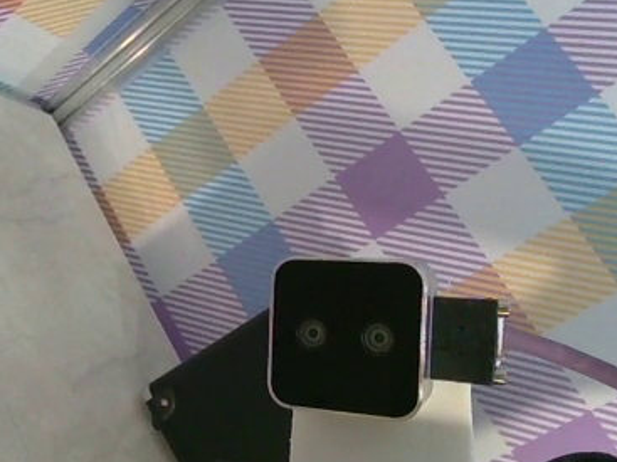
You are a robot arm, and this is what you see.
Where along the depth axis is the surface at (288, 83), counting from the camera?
The depth is 80.9 cm.

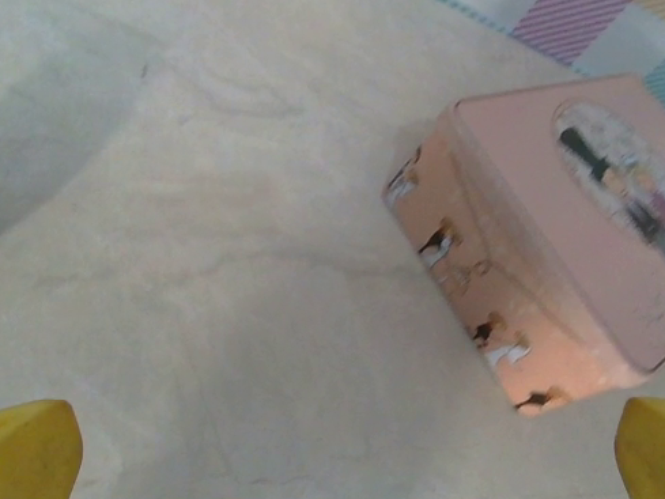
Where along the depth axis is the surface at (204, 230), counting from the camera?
The depth is 29.3 cm.

